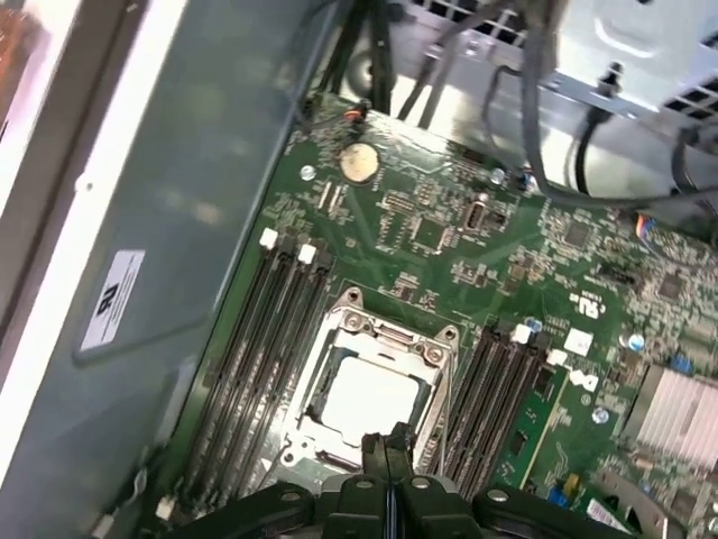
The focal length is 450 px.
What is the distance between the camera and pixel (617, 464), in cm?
Maybe 24.2 cm.

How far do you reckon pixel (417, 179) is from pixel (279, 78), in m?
Roughly 0.087 m in a straight line.

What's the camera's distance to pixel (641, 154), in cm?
Pixel (641, 154) sits about 25.2 cm away.

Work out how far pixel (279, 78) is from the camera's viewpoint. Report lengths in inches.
Depth: 7.8 in.

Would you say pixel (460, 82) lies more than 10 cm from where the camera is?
yes

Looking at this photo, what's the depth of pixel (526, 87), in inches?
Close to 6.8 in.

